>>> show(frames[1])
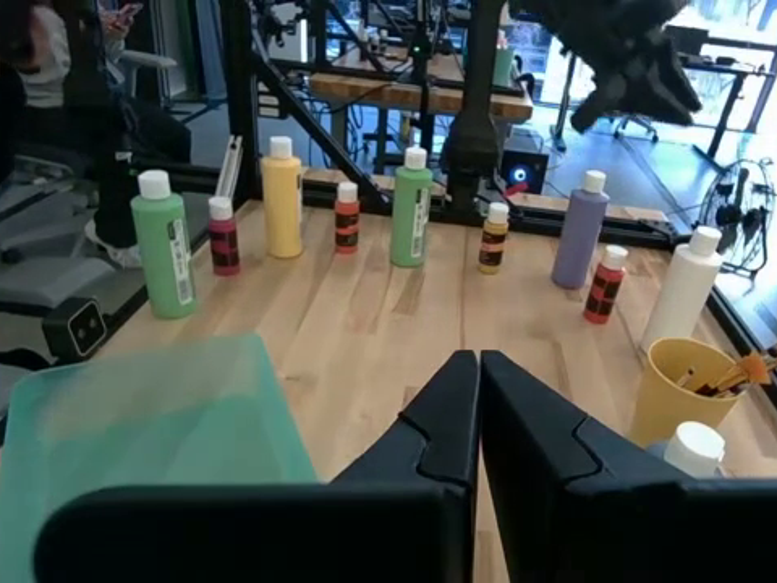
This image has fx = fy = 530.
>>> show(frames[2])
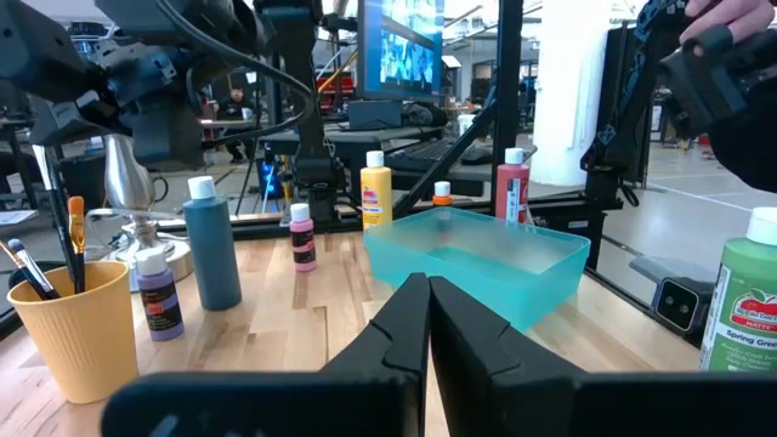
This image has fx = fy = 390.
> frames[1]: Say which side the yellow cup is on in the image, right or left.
right
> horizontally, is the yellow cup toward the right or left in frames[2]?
left
